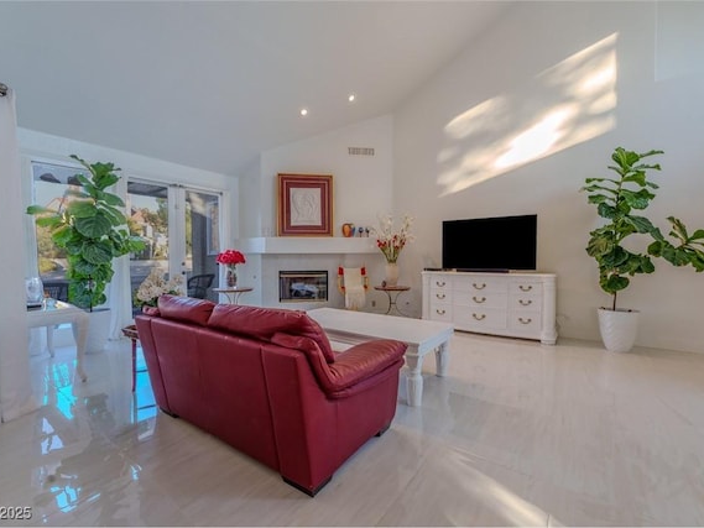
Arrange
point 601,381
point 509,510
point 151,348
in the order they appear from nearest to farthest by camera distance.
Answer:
point 509,510 < point 151,348 < point 601,381

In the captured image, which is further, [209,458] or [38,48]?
[38,48]

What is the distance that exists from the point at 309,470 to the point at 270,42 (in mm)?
4120

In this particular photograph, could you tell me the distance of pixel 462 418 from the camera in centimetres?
225

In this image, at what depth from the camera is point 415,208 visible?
18.7 feet

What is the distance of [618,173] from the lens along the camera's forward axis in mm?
3817

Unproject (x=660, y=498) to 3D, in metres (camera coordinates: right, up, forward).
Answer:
(1.42, -1.08, 1.48)

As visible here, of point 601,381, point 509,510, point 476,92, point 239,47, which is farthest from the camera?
point 476,92

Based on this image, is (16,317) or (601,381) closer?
(16,317)

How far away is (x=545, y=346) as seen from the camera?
3.88m

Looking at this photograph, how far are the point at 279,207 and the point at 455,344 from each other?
11.8 feet

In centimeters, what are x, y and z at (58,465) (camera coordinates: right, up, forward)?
(-158, -109, 179)

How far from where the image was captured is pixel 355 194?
5.94 metres

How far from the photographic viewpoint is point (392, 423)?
2195 mm

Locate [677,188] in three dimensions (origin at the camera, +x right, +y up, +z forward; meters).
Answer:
(3.69, 0.86, 3.65)

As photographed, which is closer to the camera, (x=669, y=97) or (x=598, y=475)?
(x=598, y=475)

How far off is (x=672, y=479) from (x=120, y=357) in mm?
4566

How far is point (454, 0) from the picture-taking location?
4112mm

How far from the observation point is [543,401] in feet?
8.14

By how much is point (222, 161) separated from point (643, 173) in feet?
18.8

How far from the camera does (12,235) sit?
238 cm

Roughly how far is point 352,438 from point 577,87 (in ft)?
16.3

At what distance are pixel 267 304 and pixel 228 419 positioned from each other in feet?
13.1
